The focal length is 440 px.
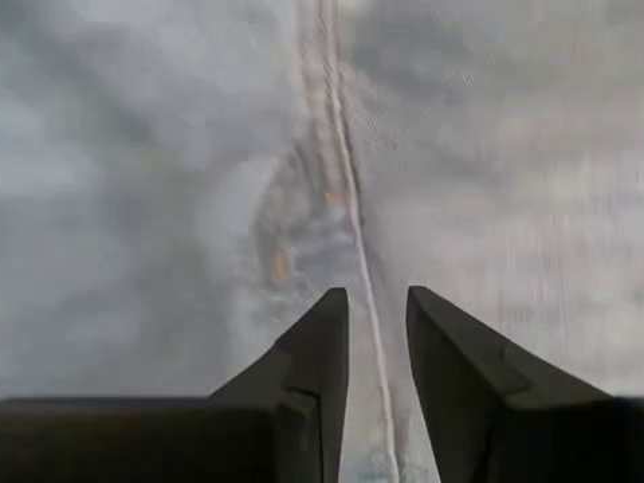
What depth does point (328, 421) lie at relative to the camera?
66 mm

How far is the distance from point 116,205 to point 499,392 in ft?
0.437

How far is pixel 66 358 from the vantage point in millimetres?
149

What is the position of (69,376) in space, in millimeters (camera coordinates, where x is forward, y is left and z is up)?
(150, 87, -46)

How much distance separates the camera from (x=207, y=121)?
15.1 cm

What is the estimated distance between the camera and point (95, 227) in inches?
5.80

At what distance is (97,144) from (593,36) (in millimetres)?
189

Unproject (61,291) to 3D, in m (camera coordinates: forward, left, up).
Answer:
(0.147, 0.088, -0.017)

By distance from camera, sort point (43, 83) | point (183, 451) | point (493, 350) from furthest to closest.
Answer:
1. point (43, 83)
2. point (493, 350)
3. point (183, 451)

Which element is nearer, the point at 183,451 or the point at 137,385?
the point at 183,451

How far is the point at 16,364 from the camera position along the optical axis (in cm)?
14.8

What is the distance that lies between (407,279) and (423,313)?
2.85 inches

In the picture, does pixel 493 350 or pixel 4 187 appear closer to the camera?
pixel 493 350

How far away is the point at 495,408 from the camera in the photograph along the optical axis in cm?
6.1

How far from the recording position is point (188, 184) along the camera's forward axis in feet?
0.492

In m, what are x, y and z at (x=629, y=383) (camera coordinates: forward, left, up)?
(0.175, -0.128, -0.059)

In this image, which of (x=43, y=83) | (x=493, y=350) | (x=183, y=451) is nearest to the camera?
(x=183, y=451)

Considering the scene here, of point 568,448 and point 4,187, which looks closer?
point 568,448

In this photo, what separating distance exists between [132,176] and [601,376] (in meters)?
0.196

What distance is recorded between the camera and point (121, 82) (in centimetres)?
14.6

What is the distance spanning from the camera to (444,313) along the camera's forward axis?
0.088 m

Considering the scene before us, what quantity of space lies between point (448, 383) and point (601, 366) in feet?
0.440

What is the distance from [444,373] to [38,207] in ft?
0.450
